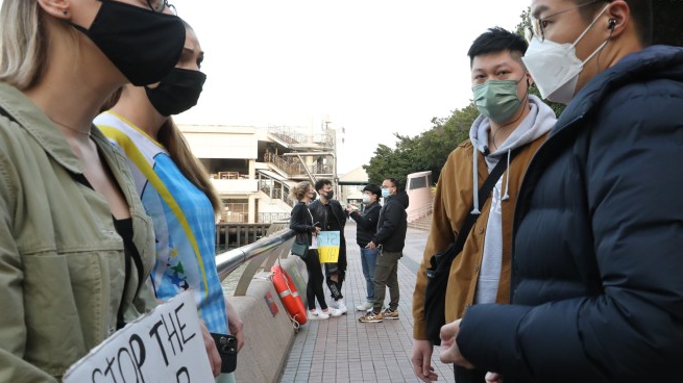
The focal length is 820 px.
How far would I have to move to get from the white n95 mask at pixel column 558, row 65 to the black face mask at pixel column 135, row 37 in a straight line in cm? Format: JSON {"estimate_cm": 58.5}
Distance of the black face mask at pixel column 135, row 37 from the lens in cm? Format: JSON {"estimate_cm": 98.5}
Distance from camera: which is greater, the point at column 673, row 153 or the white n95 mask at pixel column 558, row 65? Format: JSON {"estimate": "white n95 mask at pixel column 558, row 65"}
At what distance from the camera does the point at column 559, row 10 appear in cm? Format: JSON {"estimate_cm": 113.9}
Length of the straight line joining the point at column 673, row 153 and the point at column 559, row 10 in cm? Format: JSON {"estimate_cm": 35.8}
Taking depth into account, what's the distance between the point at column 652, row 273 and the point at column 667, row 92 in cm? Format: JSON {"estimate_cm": 20.7}
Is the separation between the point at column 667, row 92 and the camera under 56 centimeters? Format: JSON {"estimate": false}
